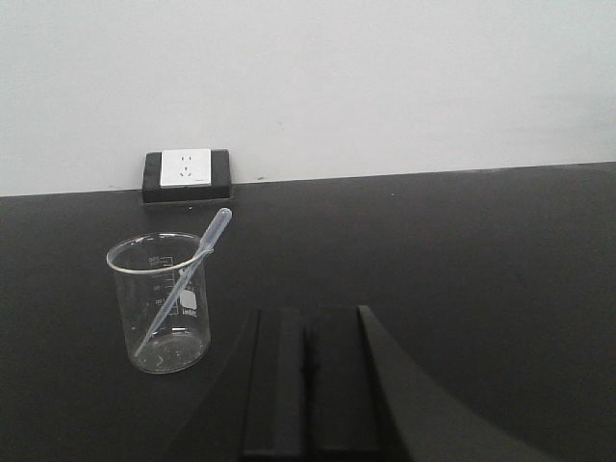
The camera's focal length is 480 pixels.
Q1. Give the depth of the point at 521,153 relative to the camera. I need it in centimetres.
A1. It's roughly 97 centimeters from the lens.

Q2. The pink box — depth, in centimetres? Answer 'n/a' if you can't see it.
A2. n/a

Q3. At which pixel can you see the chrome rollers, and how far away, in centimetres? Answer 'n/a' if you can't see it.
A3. n/a

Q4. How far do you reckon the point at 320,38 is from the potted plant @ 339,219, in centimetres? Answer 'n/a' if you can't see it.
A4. n/a

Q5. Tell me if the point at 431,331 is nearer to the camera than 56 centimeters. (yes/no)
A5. Yes.

